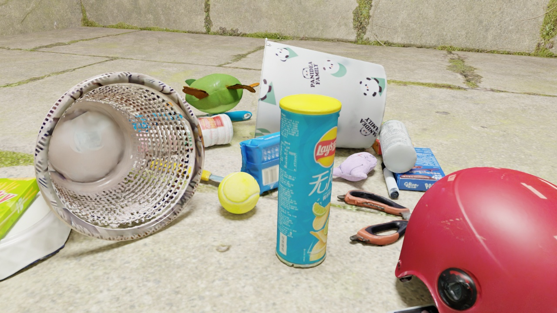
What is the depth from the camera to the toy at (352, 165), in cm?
75.4
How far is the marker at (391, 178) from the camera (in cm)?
73.3
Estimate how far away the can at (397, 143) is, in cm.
76.5
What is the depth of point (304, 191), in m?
0.46
